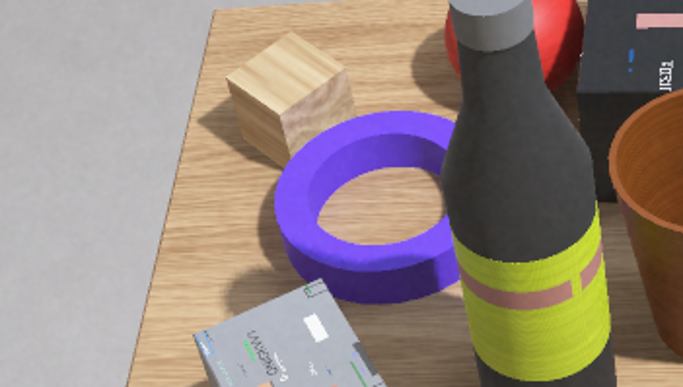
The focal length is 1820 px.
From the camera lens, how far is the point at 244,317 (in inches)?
31.13

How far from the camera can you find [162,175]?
2.267 meters

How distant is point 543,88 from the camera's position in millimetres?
693

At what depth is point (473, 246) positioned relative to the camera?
729mm

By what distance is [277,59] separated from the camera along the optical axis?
0.944m

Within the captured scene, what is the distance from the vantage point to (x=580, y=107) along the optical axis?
852 mm

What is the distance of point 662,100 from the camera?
79.4 cm

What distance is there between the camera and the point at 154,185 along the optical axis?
2257mm

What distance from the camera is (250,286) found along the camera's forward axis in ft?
2.946
